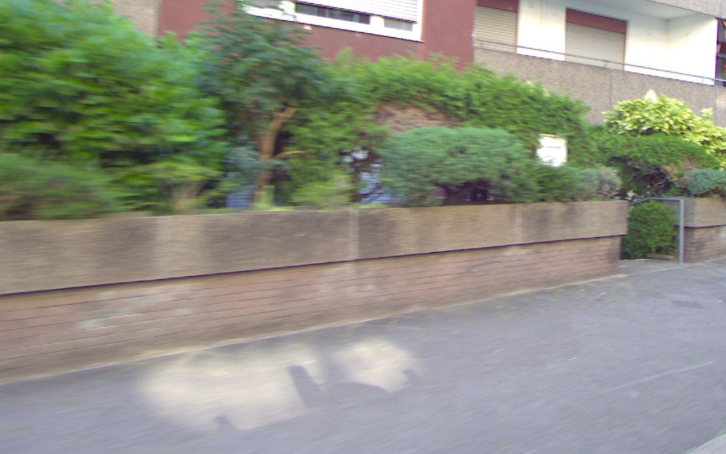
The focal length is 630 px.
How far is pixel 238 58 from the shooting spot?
537 centimetres

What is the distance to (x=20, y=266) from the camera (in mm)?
3955

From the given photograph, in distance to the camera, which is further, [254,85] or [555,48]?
[555,48]

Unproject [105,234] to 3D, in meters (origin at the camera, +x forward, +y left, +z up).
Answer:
(4.21, 1.62, -0.03)

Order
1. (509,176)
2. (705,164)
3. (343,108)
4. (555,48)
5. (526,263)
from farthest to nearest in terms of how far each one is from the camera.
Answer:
(555,48) > (705,164) > (526,263) > (509,176) > (343,108)

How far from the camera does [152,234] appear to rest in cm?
434

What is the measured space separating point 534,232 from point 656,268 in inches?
92.3

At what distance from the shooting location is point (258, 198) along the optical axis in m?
5.68

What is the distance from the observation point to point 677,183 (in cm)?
870

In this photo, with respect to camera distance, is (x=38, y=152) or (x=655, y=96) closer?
(x=38, y=152)

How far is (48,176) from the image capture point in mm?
4089

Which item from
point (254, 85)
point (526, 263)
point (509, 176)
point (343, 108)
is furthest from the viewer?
point (526, 263)

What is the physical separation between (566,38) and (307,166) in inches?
369

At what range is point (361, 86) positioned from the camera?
5844mm

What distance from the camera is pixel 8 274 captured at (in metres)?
3.93

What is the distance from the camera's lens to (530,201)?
6.42 metres

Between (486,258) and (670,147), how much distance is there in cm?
428

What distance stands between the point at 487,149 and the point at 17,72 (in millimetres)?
3647

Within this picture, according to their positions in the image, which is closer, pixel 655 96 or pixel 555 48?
pixel 655 96

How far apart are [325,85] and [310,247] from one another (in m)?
1.50

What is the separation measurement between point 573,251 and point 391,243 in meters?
2.66

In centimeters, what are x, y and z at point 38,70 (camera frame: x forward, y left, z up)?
(422, 207, 98)

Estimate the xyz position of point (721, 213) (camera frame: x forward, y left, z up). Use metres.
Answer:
(8.80, -5.33, 0.17)
